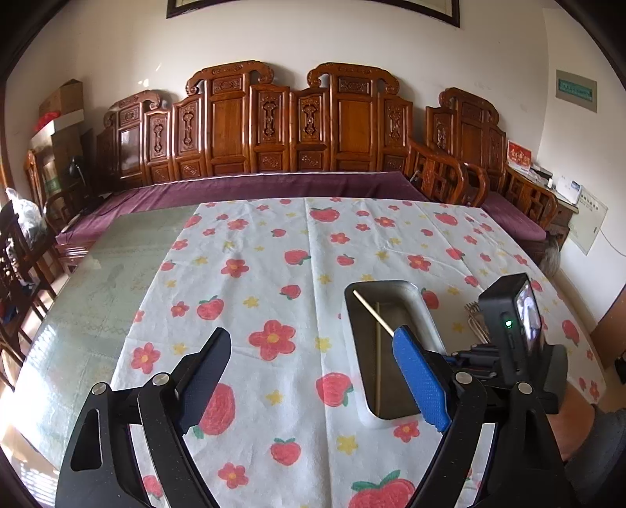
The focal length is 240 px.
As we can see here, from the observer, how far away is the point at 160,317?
1.171 ft

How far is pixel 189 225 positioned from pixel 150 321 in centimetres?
32.3

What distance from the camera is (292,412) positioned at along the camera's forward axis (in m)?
0.259

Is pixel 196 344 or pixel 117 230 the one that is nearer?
pixel 196 344

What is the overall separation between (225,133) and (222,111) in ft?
0.433

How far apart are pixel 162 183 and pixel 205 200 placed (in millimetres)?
525

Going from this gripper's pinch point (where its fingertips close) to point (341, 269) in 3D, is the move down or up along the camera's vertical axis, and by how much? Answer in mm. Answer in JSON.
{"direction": "up", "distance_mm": 27}

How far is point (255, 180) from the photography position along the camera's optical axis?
1.135m

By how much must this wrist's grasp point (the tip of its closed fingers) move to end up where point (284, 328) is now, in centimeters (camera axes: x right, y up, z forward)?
(-4.4, -6.1, 23.0)

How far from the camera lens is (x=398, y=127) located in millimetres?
1160

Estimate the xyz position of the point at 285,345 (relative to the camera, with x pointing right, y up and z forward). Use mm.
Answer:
(-40, -116, 336)

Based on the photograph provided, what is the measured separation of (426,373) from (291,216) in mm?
576

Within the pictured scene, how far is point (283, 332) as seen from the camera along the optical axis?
0.353 metres

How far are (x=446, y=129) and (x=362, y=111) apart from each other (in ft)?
1.832

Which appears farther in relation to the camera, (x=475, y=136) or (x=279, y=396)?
(x=475, y=136)

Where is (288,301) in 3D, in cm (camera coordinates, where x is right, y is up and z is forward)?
(-4.0, -6.0, 40.1)

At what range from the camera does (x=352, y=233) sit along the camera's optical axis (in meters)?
0.565

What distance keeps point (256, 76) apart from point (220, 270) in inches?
47.00

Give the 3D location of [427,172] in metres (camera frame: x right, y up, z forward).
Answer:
(0.570, 0.464, 1.030)

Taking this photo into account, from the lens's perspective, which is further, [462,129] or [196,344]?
[462,129]

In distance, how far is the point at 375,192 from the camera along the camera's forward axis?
103.4 cm

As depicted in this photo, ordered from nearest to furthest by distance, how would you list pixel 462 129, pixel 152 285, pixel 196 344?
pixel 196 344, pixel 152 285, pixel 462 129

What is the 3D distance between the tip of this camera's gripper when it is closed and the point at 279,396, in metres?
0.201

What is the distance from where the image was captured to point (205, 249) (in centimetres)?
50.7

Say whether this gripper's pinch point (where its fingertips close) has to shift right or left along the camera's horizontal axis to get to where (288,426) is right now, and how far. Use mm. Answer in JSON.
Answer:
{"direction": "left", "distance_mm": 30}

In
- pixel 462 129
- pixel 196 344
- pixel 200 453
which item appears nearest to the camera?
pixel 200 453

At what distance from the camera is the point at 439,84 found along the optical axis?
3.353ft
